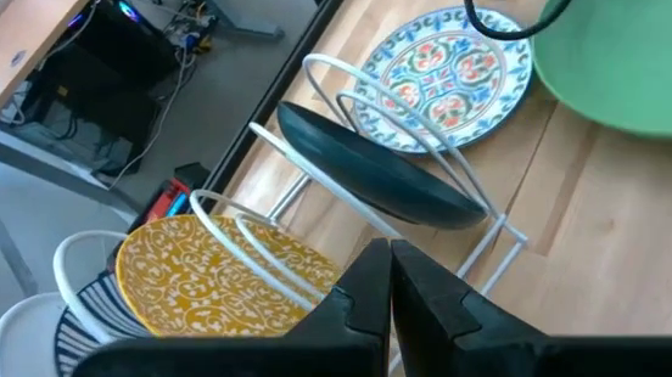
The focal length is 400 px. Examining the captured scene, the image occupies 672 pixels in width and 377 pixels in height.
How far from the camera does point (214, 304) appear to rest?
11.93 inches

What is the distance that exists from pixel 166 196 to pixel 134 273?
1.146 metres

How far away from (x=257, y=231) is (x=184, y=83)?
2244 mm

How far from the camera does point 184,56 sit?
2.441 metres

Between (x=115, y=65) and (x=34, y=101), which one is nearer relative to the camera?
(x=34, y=101)

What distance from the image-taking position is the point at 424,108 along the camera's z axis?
446 mm

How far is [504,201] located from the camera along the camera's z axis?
365mm

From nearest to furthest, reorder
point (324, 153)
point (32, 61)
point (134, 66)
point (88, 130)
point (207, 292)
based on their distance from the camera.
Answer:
1. point (324, 153)
2. point (207, 292)
3. point (32, 61)
4. point (88, 130)
5. point (134, 66)

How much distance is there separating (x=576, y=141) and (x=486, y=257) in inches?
5.41

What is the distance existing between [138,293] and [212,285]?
0.063 m

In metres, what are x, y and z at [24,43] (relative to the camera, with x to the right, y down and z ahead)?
(-1.158, -0.543, 1.507)

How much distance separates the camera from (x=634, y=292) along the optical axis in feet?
0.944

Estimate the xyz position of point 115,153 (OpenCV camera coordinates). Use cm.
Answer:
(-119.9, -18.9, 218.6)

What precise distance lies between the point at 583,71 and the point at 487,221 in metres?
0.174

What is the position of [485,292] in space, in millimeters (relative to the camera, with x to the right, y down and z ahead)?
(131, 91, 339)

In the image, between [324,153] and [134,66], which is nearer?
[324,153]

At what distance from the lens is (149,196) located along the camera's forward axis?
208.5cm

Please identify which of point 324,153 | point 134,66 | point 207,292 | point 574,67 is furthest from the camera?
point 134,66

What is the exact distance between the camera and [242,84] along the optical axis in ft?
6.924

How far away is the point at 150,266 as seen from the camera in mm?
306

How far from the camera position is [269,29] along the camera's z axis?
2131mm

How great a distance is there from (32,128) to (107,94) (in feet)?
1.218

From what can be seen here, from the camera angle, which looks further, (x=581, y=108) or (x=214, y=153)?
(x=214, y=153)
